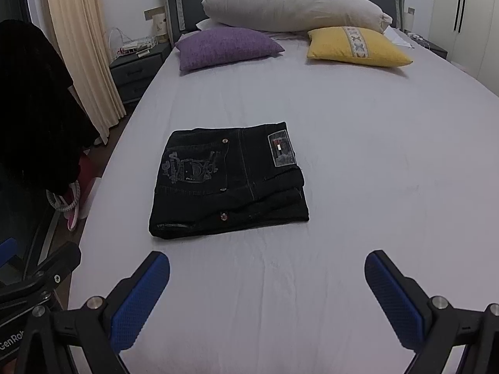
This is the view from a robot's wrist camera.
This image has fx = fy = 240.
The black jeans measures 26 centimetres across.
The segment joining the yellow pillow at pixel (357,45) and the purple pillow at pixel (221,45) has a length of 57 centimetres.
The z-distance from the camera to the purple pillow at pixel (221,45) is 86 centimetres.
